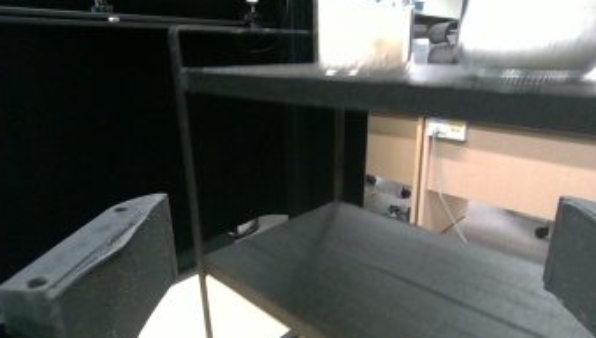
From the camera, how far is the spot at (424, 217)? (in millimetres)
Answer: 1815mm
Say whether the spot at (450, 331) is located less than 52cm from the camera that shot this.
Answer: Yes
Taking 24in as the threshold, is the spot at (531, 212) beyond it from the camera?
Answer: Yes
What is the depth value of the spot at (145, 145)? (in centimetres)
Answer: 131.4cm
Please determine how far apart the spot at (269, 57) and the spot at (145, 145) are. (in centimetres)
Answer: 60.5cm
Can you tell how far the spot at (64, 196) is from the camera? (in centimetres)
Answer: 118.1cm
